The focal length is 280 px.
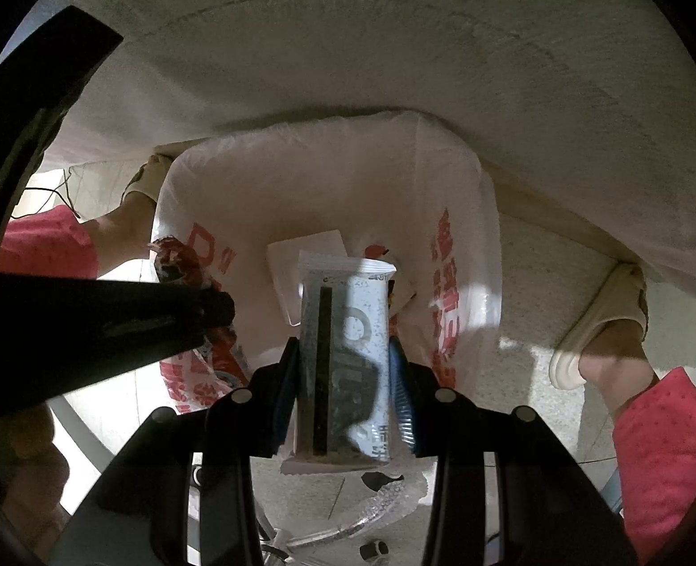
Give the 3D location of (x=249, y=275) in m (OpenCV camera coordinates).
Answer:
(-0.104, -0.008, 0.277)

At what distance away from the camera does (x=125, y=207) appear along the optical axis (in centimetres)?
30.7

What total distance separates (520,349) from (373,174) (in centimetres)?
33.0

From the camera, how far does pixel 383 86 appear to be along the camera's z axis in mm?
100

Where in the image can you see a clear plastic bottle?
(381, 505)

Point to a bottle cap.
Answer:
[374, 549]

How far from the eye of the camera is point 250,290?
0.28m

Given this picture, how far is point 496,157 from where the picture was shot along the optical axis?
144 mm

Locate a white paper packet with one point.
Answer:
(309, 245)

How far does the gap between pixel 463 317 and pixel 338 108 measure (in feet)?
0.47

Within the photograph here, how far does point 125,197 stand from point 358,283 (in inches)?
17.38

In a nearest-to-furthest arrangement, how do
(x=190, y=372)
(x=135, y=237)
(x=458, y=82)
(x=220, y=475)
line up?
(x=220, y=475) < (x=458, y=82) < (x=190, y=372) < (x=135, y=237)

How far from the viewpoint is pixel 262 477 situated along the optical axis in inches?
15.91

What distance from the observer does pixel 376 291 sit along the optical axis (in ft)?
0.41

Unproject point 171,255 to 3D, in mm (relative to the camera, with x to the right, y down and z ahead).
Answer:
(-81, -12, 108)

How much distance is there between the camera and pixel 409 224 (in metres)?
0.29

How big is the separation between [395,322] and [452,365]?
0.582 feet

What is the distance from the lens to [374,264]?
5.35 inches

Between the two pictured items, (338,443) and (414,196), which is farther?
(414,196)

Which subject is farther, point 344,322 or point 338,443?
point 344,322
